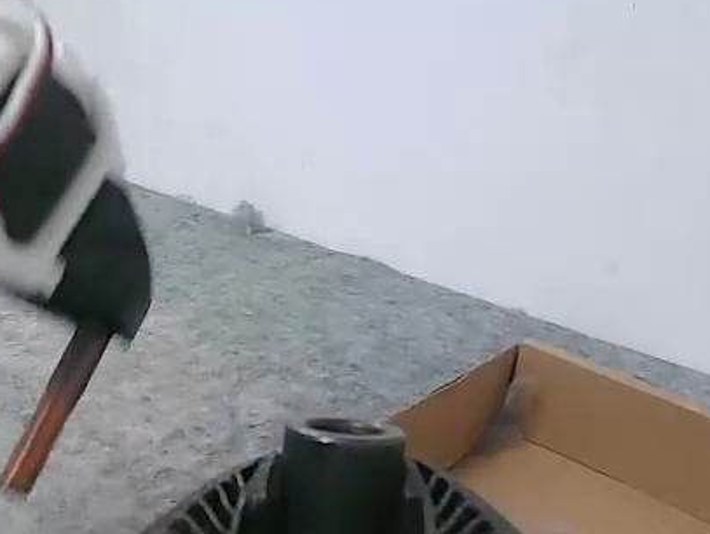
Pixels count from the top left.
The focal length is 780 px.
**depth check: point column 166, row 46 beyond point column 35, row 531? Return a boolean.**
True

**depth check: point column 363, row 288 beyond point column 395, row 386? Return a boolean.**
True

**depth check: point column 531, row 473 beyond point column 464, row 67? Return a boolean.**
False

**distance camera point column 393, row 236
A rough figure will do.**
Approximately 487 millimeters.

